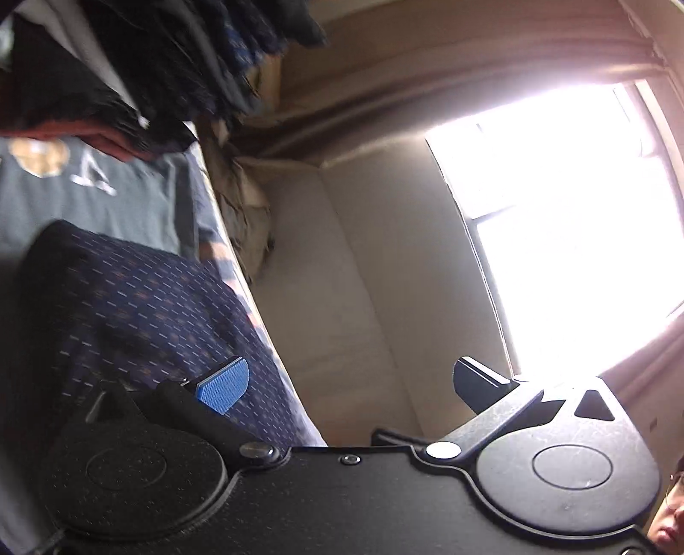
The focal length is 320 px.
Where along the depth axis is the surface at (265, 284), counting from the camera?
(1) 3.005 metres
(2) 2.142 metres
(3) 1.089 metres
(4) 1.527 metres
3
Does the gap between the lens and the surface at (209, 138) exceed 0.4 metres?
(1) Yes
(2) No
1
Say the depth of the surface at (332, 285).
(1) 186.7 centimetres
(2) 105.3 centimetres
2
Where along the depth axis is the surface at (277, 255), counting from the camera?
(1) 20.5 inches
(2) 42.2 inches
2
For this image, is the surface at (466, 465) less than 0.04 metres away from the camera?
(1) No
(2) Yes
1
